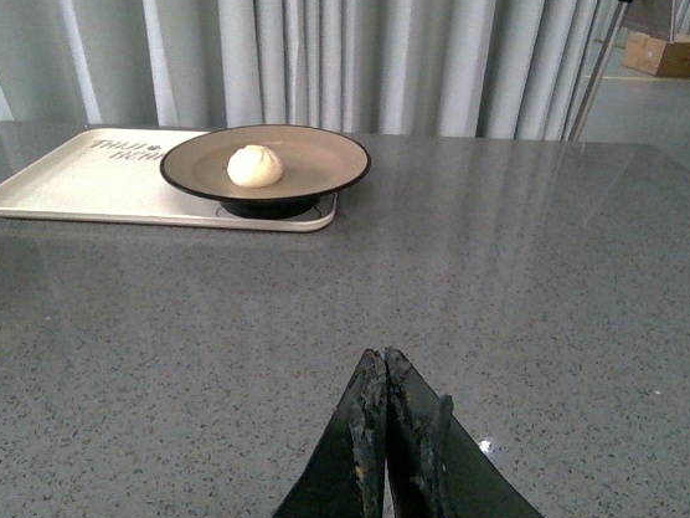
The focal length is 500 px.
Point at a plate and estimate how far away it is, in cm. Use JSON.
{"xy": [323, 160], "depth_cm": 58.3}
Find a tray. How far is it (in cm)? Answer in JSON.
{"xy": [102, 177], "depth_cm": 60.9}
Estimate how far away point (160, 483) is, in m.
0.261
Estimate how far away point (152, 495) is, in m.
0.256
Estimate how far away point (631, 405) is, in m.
0.314
